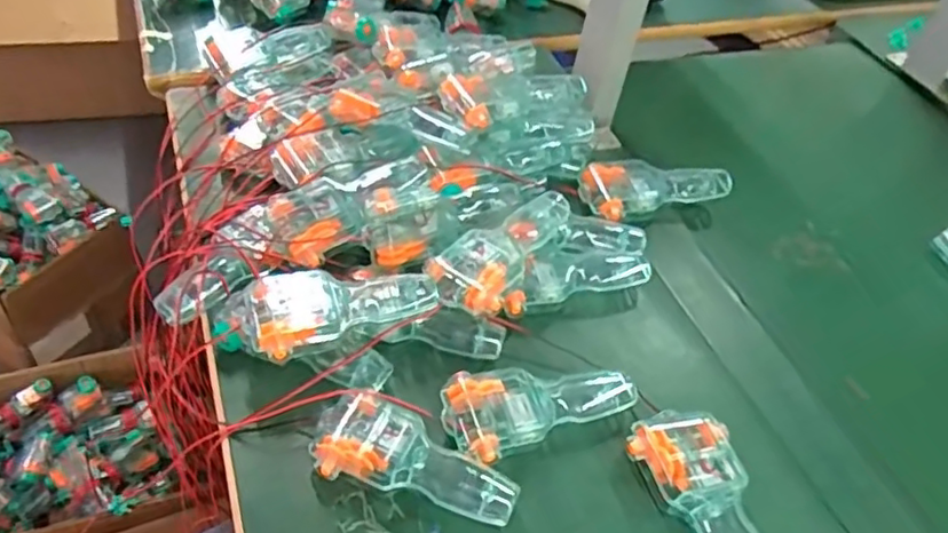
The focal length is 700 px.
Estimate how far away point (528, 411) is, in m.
0.45
